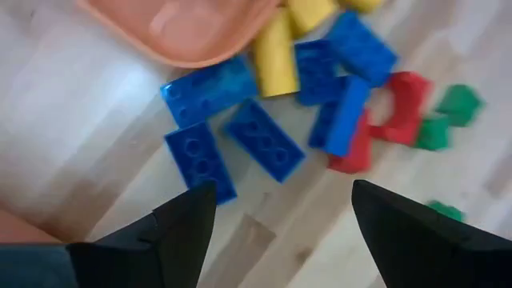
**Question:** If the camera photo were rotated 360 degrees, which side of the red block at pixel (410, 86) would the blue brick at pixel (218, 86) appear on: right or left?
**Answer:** Left.

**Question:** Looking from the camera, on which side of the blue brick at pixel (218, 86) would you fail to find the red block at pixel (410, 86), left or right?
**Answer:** Left.

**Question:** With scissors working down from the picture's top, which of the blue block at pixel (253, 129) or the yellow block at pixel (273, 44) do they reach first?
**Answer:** The yellow block.

